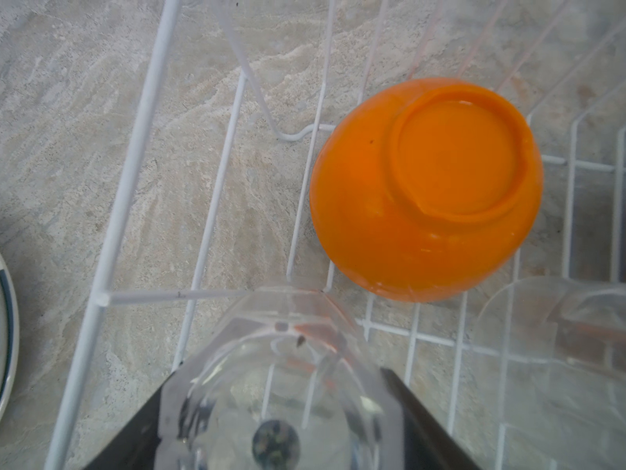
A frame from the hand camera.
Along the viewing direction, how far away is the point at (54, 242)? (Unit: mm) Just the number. 184
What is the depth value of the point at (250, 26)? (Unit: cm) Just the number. 21
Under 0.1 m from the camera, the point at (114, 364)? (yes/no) no
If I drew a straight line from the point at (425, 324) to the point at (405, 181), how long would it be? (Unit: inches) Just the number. 4
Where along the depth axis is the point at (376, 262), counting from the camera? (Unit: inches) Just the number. 5
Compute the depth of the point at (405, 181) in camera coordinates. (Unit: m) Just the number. 0.11
